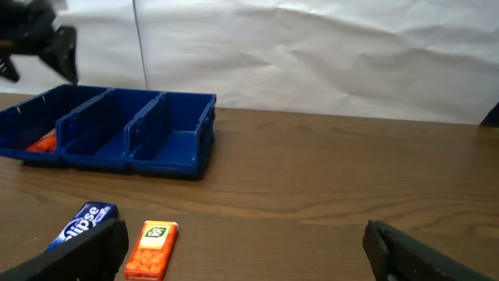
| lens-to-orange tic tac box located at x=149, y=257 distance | 10.0 inches |
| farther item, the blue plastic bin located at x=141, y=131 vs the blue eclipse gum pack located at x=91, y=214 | The blue plastic bin |
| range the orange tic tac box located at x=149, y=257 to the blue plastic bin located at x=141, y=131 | 7.4 inches |
